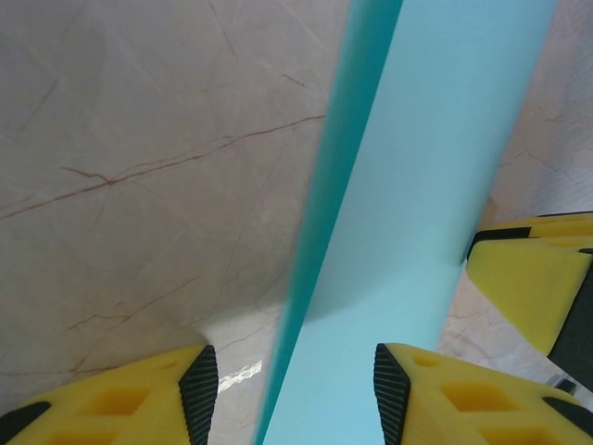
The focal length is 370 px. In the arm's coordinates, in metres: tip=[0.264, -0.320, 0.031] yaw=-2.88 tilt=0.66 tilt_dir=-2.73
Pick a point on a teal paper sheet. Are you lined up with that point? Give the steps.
Teal paper sheet: pixel (461, 56)
Going straight down, the gripper lands at: (266, 336)
Gap right in the picture ≈ 0.072 m
Gap up in the picture ≈ 0.074 m
Picture right, in the arm's axes = (cos(yaw), sin(yaw)) = (cos(-2.88), sin(-2.88)) = (-0.966, -0.259)
Picture up, in the arm's axes = (-sin(yaw), cos(yaw)) = (0.259, -0.966)
Move = gap right * picture right + gap up * picture up = 0.072 * (-0.966, -0.259) + 0.074 * (0.259, -0.966) = (-0.050, -0.090) m
Goal = tip + move = (0.264, -0.320) + (-0.050, -0.090) = (0.214, -0.410) m
Distance to move = sqrt((-0.050)^2 + (-0.090)^2) = 0.103 m
Lined up (within 0.02 m)? 0.103 >= 0.02, so no
